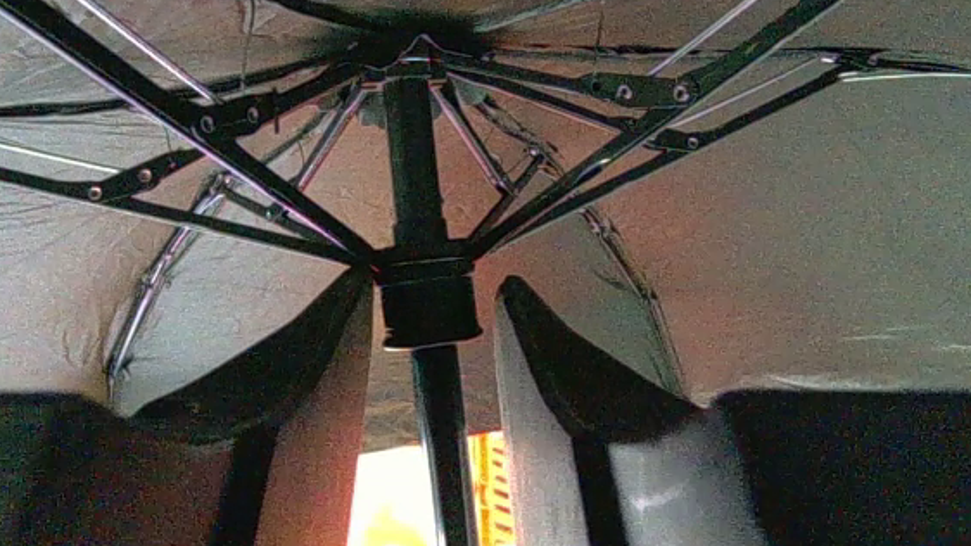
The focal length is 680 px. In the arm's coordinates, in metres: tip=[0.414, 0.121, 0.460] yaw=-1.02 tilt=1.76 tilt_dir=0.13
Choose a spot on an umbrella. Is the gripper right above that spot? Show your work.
Umbrella: at (346, 9)
Where the gripper would land: (430, 289)
Gap right in the picture ≈ 0.038 m (measured parallel to the ground, though from here the point appears left of the landing spot)
Gap up in the picture ≈ 0.056 m
Picture right, in the arm's axes = (cos(yaw), sin(yaw)) = (cos(-1.02), sin(-1.02)) = (0.523, -0.852)
Picture up, in the arm's axes = (-sin(yaw), cos(yaw)) = (0.852, 0.523)
Move = gap right × picture right + gap up × picture up = 0.038 × (0.523, -0.852) + 0.056 × (0.852, 0.523) = (0.068, -0.003) m
Target = tip + move = (0.414, 0.121) + (0.068, -0.003) = (0.482, 0.118) m
Length of the move = √(0.068² + (-0.003)²) = 0.068 m
Lined up (within 0.02 m)? 0.068 ≥ 0.02, so no
